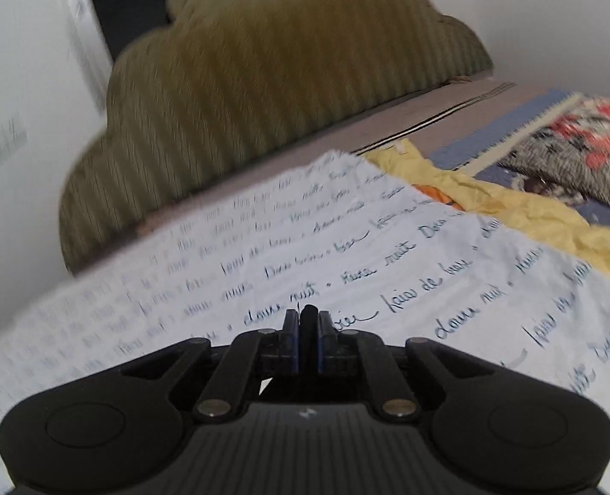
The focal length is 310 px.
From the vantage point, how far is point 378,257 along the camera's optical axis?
1.294 feet

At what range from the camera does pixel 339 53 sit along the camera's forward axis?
3.333 feet

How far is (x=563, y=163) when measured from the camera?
0.43 meters

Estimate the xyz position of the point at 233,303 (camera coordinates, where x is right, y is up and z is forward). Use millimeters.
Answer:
(-92, -73, 393)

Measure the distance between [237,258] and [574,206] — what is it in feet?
1.82

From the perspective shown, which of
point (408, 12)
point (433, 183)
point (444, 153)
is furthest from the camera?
point (408, 12)

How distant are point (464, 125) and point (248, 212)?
2.180 ft

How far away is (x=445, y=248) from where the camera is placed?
14.23 inches

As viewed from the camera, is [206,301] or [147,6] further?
[147,6]

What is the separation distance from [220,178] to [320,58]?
570 mm

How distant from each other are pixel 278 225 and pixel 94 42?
0.97 metres

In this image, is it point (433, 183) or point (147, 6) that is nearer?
point (433, 183)

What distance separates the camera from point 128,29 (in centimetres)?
77.9

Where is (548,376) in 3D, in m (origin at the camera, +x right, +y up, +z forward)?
(0.202, -0.109, 0.187)

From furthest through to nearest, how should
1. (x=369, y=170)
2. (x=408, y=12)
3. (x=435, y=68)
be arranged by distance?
1. (x=435, y=68)
2. (x=408, y=12)
3. (x=369, y=170)

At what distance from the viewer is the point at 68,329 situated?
1.522 ft

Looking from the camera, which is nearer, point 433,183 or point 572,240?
point 572,240

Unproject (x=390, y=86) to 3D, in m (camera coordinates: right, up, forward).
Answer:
(0.360, 0.673, 1.162)

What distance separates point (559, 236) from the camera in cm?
29.0

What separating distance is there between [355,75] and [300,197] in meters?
0.78

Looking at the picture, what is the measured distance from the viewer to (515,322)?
0.802 ft

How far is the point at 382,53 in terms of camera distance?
108.4cm

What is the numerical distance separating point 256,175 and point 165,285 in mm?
549
